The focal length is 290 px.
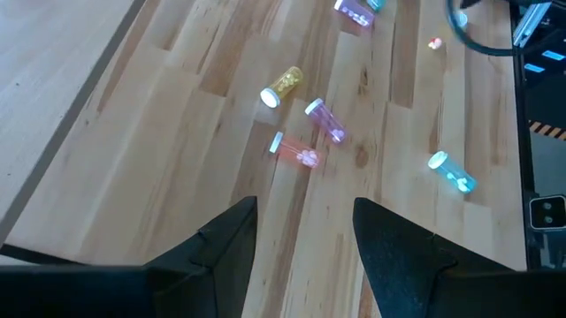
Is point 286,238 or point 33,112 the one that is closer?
point 33,112

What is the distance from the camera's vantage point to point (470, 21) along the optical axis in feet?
1.663

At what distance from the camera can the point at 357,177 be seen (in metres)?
0.377

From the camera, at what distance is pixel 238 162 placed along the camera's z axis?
35.5 cm

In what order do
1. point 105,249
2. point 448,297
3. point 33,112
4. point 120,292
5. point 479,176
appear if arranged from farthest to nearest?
point 479,176 > point 105,249 > point 33,112 > point 448,297 > point 120,292

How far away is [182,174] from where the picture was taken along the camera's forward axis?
33.8 centimetres

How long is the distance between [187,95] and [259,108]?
9.3 centimetres

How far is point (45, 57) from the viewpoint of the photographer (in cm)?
20.0

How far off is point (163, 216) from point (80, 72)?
17.3 centimetres

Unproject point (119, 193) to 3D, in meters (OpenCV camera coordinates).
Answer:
(-0.185, 0.036, 0.319)

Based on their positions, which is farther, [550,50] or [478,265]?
[550,50]

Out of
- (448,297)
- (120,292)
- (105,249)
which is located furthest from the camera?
(105,249)

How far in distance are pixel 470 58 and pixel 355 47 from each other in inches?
8.18

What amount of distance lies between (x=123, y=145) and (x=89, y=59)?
149mm

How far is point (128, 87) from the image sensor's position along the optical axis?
1.173 ft

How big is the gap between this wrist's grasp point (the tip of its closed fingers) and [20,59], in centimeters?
23.0

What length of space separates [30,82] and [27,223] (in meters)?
0.183

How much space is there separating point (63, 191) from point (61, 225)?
1.47 inches

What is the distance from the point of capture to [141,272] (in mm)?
35

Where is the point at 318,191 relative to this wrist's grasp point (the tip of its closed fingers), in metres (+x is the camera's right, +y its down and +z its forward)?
(0.033, 0.019, 0.253)

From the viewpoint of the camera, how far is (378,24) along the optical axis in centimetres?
46.6

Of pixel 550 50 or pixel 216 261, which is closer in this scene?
pixel 216 261

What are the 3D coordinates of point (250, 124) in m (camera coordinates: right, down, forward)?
(-0.044, -0.047, 0.372)

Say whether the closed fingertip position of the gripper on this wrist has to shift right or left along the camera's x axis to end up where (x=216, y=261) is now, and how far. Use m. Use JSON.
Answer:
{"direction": "left", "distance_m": 0.025}

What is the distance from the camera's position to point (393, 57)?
44.9 centimetres

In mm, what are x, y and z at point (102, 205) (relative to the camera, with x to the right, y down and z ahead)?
(-201, 48, 312)

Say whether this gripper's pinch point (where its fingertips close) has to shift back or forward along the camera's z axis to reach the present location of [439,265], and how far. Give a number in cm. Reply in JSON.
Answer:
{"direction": "back", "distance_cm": 5.0}
